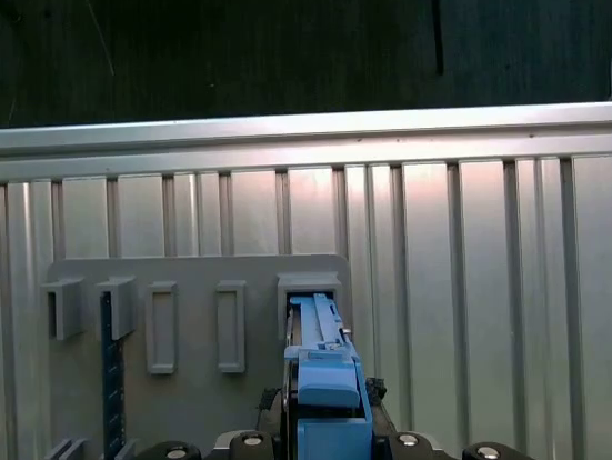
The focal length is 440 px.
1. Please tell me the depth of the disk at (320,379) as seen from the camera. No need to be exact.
I'd estimate 13 cm.
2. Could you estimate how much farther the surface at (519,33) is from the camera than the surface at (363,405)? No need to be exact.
The surface at (519,33) sits 101 cm further back.
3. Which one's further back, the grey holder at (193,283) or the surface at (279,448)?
The grey holder at (193,283) is more distant.
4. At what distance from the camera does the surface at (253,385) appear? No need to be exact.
Around 30 cm.
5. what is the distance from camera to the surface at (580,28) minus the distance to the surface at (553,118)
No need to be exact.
Looks like 84 cm.
